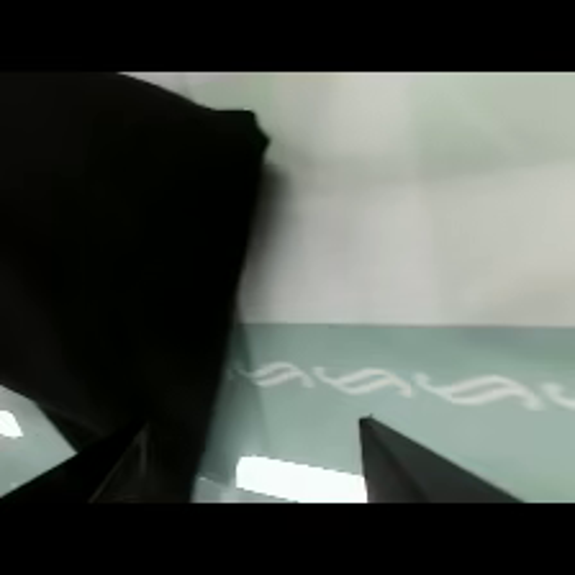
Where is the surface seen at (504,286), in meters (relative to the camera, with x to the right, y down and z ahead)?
(0.065, -0.009, 0.149)

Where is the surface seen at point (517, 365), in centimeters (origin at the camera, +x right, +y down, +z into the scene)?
(7.0, 1.2, 15.3)

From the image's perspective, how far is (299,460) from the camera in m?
0.210

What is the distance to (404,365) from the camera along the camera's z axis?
6.80 inches

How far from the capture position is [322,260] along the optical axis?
0.179m

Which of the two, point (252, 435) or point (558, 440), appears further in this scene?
point (252, 435)

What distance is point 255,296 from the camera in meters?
0.199

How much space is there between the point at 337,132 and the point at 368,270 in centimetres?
4.0

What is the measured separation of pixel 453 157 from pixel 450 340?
4.8 cm

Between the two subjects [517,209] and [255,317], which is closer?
[517,209]

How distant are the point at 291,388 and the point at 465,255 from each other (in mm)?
76

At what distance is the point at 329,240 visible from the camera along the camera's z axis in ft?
0.575

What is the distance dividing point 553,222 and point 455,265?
0.025 m

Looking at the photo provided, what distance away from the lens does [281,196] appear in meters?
0.181

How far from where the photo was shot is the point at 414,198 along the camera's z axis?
0.156m

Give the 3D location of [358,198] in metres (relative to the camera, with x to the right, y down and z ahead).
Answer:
(0.031, -0.034, 0.166)

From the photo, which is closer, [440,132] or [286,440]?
[440,132]

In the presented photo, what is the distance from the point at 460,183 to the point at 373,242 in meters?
0.029

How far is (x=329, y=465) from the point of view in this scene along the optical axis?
0.202 metres

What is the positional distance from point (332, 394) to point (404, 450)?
0.111ft

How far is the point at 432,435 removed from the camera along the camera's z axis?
0.570 ft
